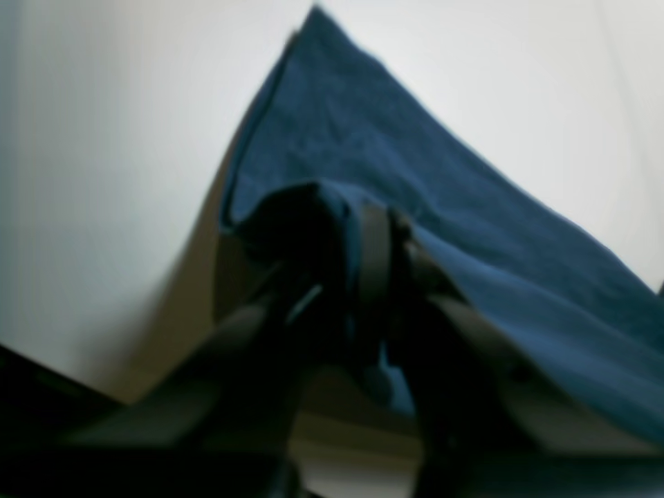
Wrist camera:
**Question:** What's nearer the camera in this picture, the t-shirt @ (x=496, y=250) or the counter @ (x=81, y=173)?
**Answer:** Should be the counter.

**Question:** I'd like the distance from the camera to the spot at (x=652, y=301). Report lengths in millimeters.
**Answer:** Somewhere near 301 millimeters.

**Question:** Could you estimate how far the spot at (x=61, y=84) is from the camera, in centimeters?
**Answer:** Looks like 18.4 centimeters.

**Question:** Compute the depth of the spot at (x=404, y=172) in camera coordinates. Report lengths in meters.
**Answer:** I'd say 0.232 meters.

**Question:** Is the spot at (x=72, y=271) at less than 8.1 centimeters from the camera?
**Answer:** Nope

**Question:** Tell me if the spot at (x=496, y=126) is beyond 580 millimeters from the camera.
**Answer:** Nope

